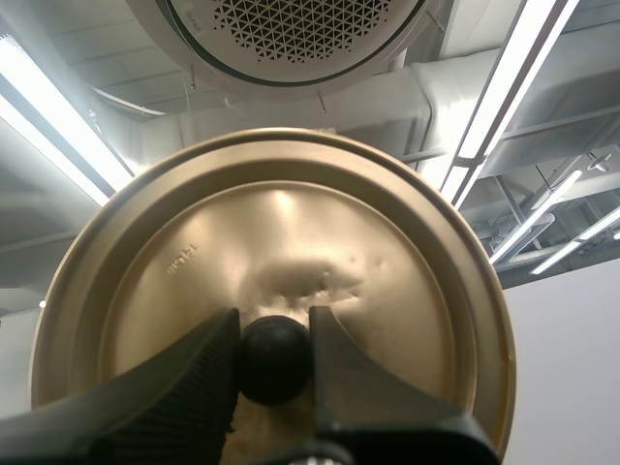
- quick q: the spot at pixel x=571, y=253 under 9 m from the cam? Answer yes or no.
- Yes.
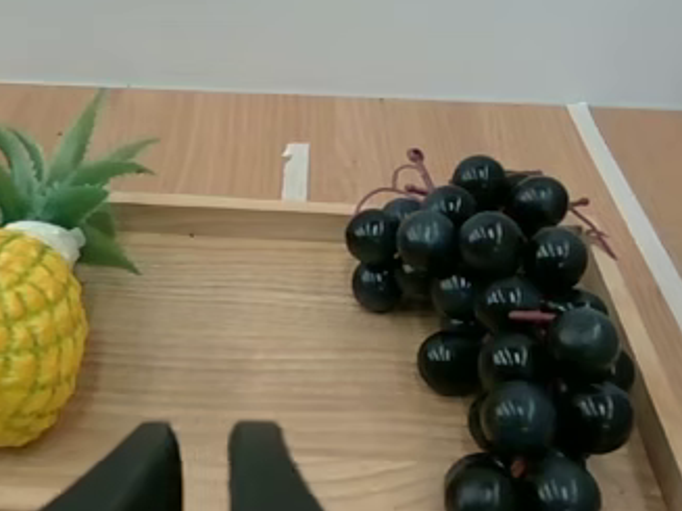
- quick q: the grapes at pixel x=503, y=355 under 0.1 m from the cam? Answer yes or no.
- No.
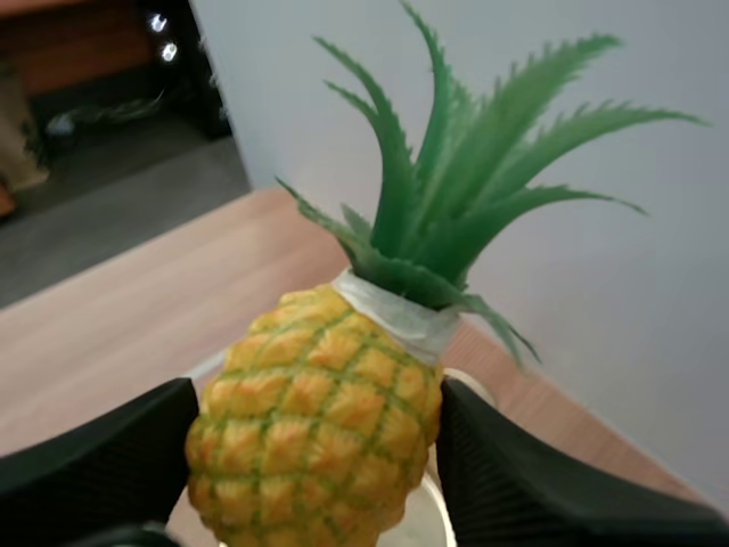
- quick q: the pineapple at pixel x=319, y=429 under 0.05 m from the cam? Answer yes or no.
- No.
